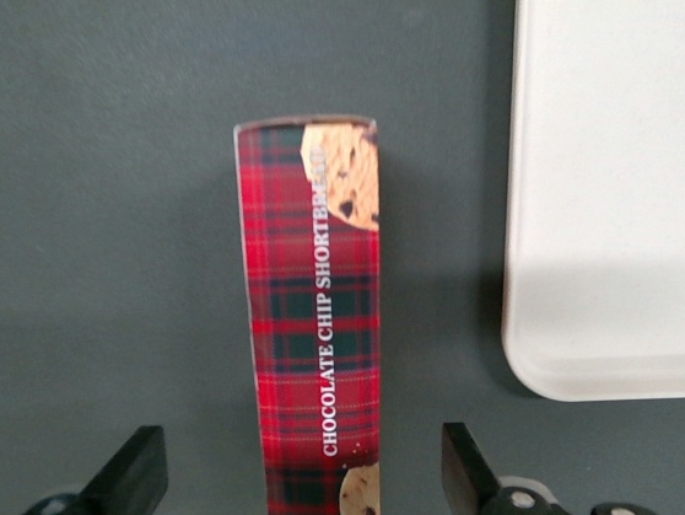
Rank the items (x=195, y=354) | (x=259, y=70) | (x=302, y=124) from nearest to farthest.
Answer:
1. (x=302, y=124)
2. (x=259, y=70)
3. (x=195, y=354)

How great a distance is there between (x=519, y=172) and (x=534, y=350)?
0.088 meters

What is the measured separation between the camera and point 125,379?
0.233 m

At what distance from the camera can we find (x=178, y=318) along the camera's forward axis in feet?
0.751

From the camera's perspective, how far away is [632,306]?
0.235 meters

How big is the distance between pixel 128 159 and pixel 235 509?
0.186 m

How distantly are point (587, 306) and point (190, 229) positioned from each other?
0.641 ft

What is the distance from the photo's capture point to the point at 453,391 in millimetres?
241

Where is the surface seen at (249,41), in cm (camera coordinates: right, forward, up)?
(-4.1, 20.9, 9.4)

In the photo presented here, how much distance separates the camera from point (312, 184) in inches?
5.16

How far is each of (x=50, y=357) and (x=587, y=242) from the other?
0.267 metres

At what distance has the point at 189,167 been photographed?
0.713 feet

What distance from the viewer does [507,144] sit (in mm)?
221

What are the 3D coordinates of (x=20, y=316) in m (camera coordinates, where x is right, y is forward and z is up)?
(-0.156, 0.226, -0.029)

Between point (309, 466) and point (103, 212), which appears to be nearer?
point (309, 466)

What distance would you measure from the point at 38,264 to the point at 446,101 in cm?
20.4

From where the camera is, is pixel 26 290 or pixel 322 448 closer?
pixel 322 448

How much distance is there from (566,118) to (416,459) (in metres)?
0.182

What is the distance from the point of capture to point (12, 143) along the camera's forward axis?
21.2cm

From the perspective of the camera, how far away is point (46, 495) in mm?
241

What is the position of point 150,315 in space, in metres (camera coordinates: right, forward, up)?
(-0.093, 0.228, -0.028)

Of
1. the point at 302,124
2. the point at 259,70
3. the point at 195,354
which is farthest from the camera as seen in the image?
the point at 195,354

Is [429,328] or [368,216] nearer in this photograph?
[368,216]
